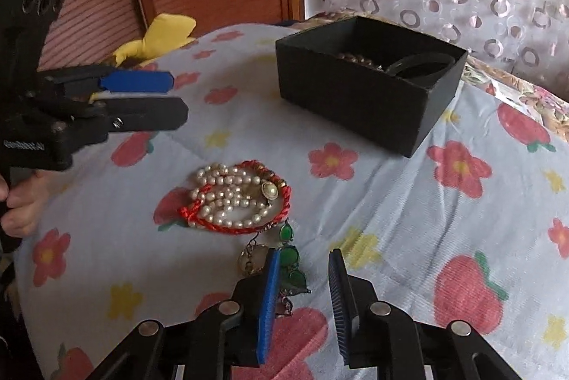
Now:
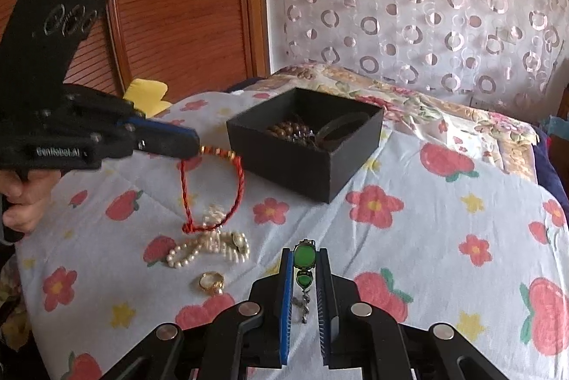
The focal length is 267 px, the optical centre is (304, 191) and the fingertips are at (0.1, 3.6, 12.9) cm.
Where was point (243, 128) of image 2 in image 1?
[300, 49]
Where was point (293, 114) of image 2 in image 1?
[354, 46]
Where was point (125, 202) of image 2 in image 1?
[136, 144]
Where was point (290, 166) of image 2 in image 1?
[364, 102]
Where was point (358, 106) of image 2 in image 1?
[435, 44]
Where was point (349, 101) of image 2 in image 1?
[424, 37]
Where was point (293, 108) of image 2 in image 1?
[354, 39]
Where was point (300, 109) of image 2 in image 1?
[362, 41]
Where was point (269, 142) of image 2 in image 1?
[336, 69]
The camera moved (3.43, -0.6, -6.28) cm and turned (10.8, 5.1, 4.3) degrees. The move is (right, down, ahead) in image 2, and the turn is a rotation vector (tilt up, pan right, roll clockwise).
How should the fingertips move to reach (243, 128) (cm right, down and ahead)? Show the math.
Same point in image 1: (300, 49)
Lens distortion: too large to triangulate
Depth ≈ 25.3 cm
Right of the camera ≈ -6.1 cm
Down from the camera ≈ -6.3 cm
Offset = (right, down, depth) - fingertips = (-6.1, -6.3, 25.3) - (0.1, 3.6, 12.9) = (-6.2, -9.9, 12.4) cm
Would the fingertips close on that exact spot? no
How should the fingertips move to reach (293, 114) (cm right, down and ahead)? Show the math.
Same point in image 1: (354, 46)
Lens distortion: too large to triangulate
Depth ≈ 35.0 cm
Right of the camera ≈ -1.6 cm
Down from the camera ≈ -10.5 cm
Offset = (right, down, depth) - fingertips = (-1.6, -10.5, 35.0) - (0.1, 3.6, 12.9) = (-1.7, -14.1, 22.1) cm
Would the fingertips close on that exact spot? no
